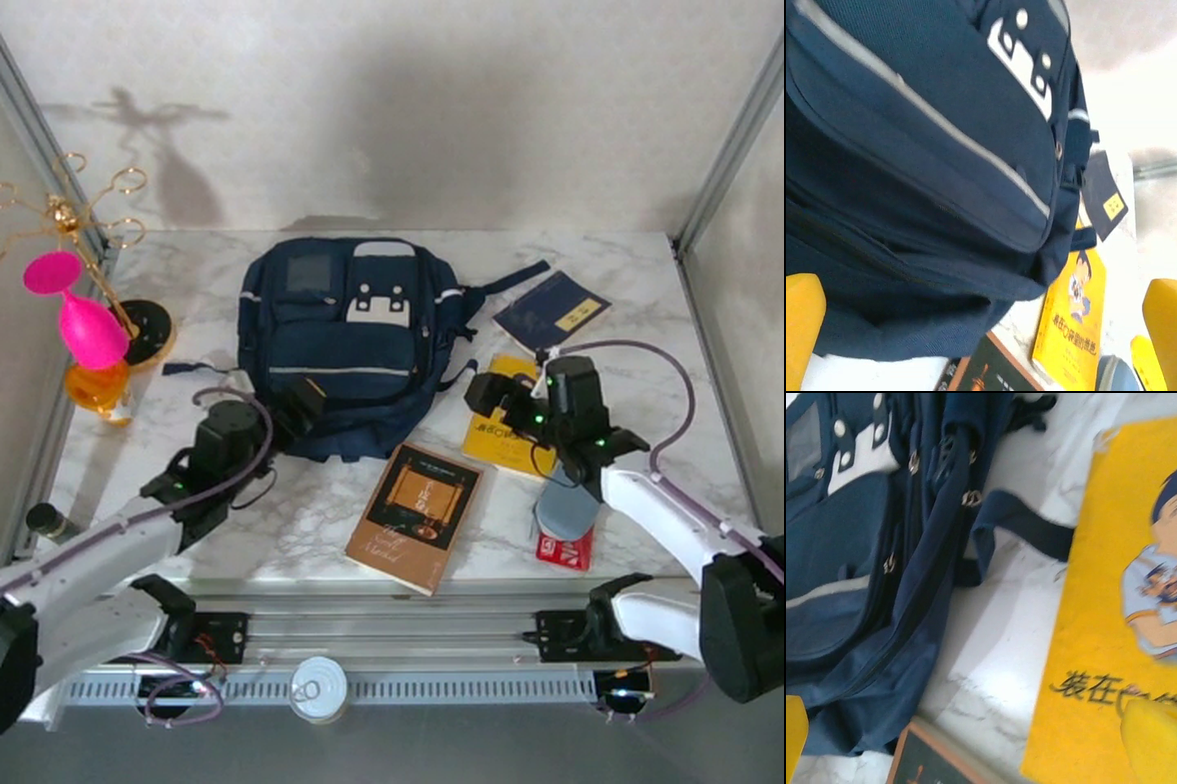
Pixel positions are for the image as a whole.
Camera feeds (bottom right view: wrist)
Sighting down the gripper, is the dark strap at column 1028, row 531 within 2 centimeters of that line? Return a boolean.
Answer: false
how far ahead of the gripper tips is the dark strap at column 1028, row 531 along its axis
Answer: 11.0 centimeters
